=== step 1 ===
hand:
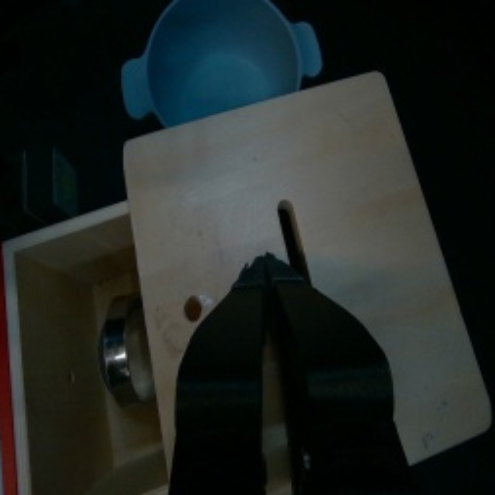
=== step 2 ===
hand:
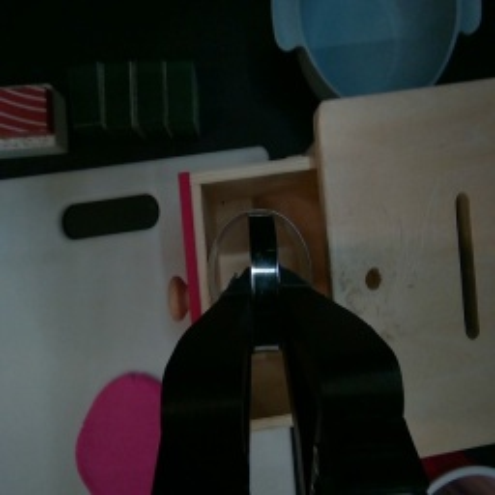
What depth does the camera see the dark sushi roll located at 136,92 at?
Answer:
I'd say 23.7 centimeters.
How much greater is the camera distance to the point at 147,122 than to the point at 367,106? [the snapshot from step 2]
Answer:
It's 7.7 centimeters deeper.
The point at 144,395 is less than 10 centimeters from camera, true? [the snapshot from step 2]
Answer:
no
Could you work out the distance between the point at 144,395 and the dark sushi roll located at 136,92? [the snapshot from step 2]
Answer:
They're about 19.3 centimeters apart.
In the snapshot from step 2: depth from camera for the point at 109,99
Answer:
Around 23.6 centimeters.
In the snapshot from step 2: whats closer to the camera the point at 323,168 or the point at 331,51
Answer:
I'd say the point at 323,168.
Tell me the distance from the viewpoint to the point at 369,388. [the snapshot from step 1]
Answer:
Approximately 7.0 centimeters.
